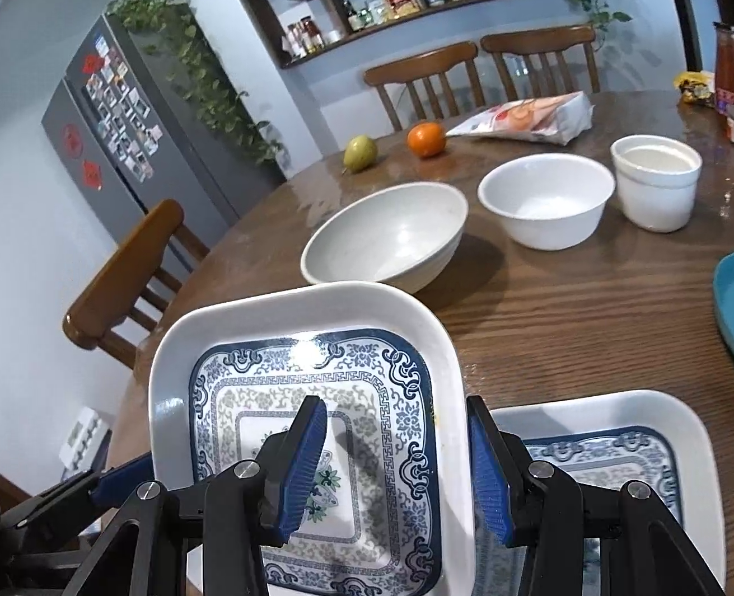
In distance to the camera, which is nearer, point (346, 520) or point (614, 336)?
point (346, 520)

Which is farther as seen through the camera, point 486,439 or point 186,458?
point 186,458

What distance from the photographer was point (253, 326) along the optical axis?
0.14 m

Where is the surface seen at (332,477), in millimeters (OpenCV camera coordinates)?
(-14, 68, 119)

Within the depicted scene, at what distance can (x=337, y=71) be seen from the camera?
4.172 ft

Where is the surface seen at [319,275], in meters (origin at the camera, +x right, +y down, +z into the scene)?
(-0.039, -0.019, 0.277)

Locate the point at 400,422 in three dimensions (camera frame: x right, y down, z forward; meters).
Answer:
(0.012, 0.045, 0.118)

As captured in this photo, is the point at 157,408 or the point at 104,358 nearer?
the point at 157,408

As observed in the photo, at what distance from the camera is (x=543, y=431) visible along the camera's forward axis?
0.15 meters

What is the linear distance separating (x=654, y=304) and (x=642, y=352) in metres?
0.04

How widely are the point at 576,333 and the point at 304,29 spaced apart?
1512 mm

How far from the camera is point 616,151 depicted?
21.2 centimetres

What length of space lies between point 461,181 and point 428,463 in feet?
1.18

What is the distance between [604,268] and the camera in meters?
0.21

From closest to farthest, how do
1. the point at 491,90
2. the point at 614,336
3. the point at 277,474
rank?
the point at 277,474 < the point at 614,336 < the point at 491,90

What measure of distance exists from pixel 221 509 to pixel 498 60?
1336 mm

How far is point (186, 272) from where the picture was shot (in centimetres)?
151.5

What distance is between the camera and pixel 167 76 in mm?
954

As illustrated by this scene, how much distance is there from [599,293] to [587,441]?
11.0 centimetres

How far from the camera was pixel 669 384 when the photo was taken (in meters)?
0.13

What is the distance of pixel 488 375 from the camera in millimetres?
197

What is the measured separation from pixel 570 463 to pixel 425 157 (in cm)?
46.6

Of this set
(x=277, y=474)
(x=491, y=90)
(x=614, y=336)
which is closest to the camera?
(x=277, y=474)
